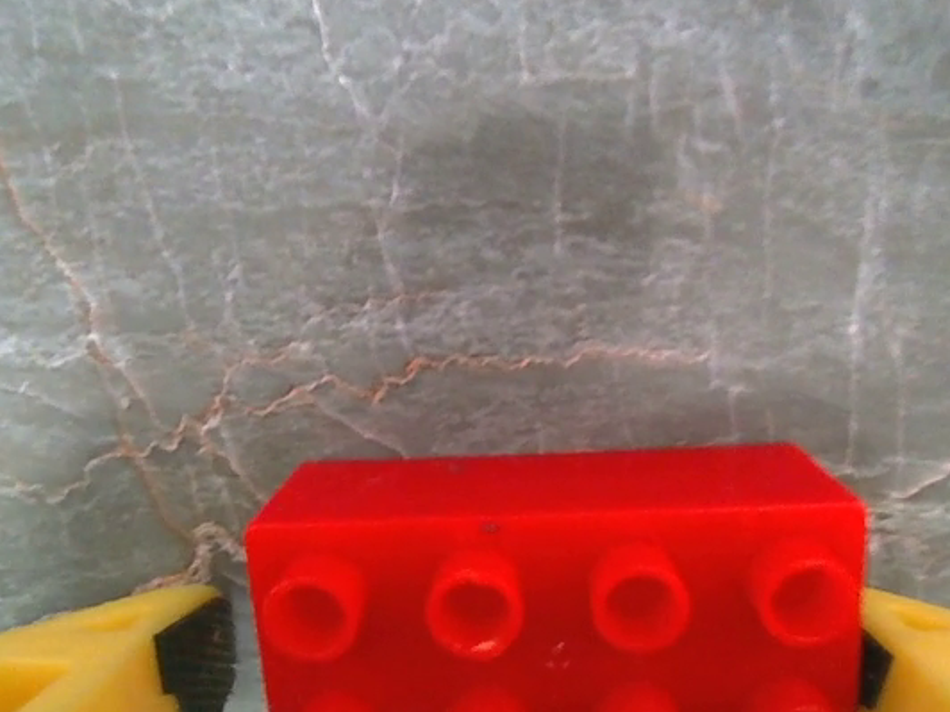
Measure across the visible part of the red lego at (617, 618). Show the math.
Physical size ~ 6.1 cm
Edges: (258, 626), (858, 613)
Size in the image = sqrt((858 - 258)**2 + (626 - 613)**2) = 600 px
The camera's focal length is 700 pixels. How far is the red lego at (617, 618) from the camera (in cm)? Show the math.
Depth = focal length * physical size / size in the image = 700 * 6.1 / 600 = 7.1 cm
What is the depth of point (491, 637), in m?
0.071
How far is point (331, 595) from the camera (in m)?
0.070
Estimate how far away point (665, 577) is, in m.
0.069
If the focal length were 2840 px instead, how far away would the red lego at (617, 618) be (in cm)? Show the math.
Depth = focal length * physical size / size in the image = 2840 * 6.1 / 600 = 28.9 cm
